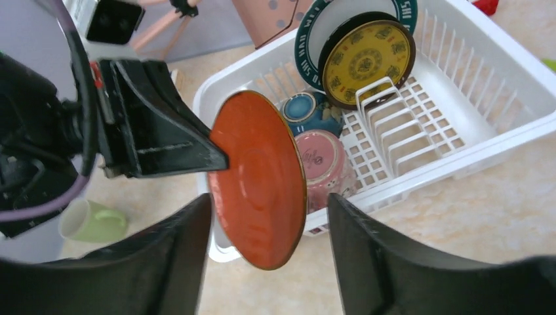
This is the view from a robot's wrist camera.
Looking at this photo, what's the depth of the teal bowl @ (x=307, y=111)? 0.47m.
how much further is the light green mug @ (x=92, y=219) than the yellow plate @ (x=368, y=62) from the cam 0.10m.
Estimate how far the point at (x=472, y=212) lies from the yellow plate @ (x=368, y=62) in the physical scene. 0.27m.
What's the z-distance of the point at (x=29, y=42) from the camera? 0.69m.
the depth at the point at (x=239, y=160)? 0.21m.
